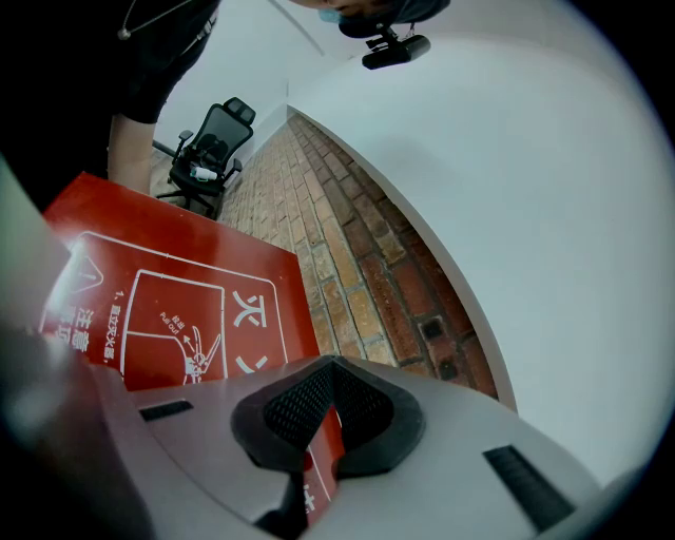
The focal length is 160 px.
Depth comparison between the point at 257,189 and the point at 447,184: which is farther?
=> point at 257,189
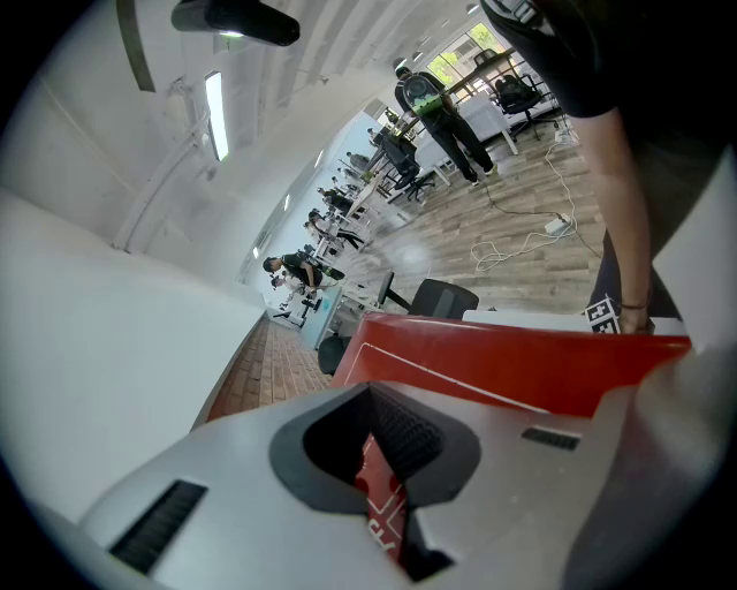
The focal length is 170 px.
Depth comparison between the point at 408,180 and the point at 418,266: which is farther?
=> point at 408,180
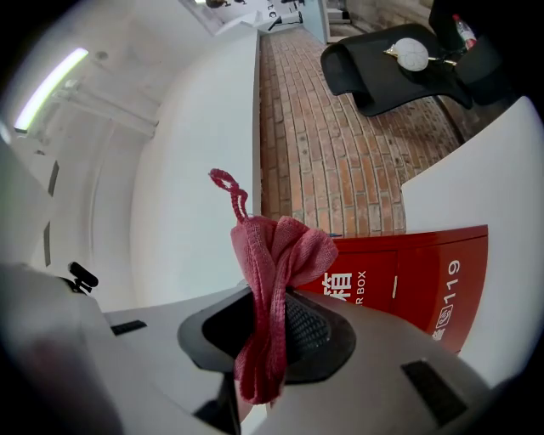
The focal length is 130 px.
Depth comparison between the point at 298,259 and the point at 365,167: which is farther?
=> point at 365,167
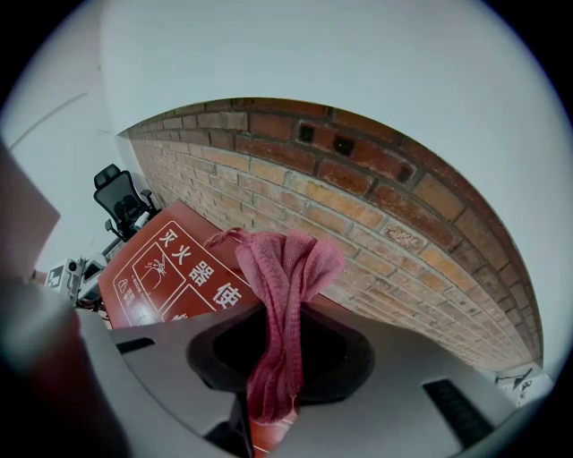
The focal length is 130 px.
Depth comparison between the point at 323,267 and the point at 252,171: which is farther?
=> point at 252,171
